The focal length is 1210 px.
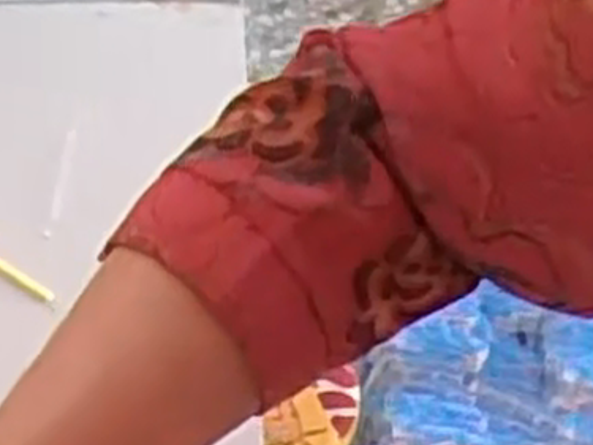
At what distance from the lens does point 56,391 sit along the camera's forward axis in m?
0.282

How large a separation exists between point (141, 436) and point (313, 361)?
74 mm

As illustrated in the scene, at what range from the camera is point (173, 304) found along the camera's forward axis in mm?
313

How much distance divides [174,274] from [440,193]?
0.077 m

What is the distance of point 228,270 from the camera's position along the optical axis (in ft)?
1.061

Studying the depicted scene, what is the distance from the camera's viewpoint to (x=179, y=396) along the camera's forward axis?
312 millimetres

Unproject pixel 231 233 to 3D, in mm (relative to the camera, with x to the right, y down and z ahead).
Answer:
(-18, 3, 330)

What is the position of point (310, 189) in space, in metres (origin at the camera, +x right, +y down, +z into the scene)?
(0.003, -0.009, 0.342)

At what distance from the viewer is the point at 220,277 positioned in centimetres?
32.1

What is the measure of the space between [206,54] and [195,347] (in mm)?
426

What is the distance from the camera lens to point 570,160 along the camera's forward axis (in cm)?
31.3

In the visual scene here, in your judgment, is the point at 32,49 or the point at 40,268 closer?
the point at 40,268

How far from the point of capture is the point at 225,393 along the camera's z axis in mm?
335

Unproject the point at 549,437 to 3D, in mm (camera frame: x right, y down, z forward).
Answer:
(228, 199, 1148)

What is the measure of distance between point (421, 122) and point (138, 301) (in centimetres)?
9.3

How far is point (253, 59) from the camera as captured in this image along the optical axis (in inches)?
71.33

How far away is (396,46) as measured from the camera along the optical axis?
1.187ft

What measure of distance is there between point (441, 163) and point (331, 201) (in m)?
0.031

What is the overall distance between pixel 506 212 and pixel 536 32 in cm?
4.7
